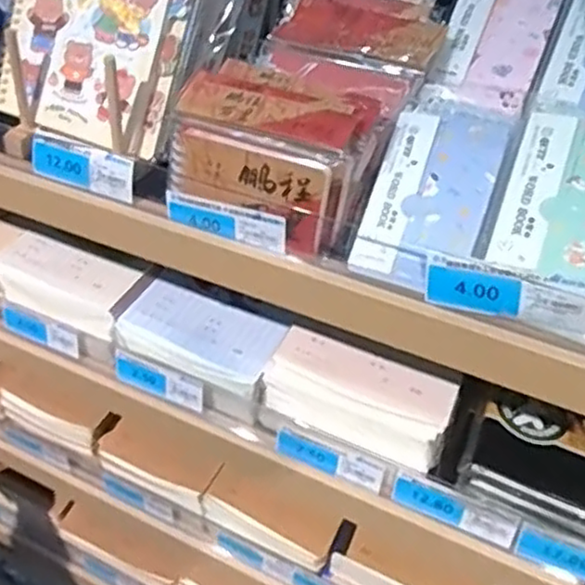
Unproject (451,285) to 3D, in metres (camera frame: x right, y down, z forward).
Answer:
(0.099, -0.006, 0.443)

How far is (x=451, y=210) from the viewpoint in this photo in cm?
46.4

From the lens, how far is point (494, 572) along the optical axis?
699 millimetres

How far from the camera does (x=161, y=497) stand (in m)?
0.800

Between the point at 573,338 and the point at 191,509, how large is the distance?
0.503 meters

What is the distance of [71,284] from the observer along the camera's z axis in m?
0.661

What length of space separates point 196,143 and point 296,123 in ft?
0.235

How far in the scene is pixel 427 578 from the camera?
2.346 ft

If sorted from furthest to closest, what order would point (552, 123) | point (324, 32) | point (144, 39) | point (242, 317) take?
point (242, 317), point (324, 32), point (144, 39), point (552, 123)

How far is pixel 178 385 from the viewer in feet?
2.102

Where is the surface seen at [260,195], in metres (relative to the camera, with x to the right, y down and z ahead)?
(-0.023, -0.067, 0.465)

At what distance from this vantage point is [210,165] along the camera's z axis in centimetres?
46.9

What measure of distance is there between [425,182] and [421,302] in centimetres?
8.2

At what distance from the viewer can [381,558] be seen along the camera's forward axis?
725mm

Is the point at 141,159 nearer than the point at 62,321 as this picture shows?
Yes

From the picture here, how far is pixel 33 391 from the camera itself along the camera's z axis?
32.57 inches

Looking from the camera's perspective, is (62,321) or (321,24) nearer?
(321,24)

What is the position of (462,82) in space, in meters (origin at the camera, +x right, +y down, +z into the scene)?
(0.134, -0.167, 0.542)

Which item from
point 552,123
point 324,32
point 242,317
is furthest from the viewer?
point 242,317

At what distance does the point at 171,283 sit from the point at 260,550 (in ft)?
1.006

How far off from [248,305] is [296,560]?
10.97 inches

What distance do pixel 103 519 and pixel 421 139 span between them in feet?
2.467

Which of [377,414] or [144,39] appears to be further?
[377,414]
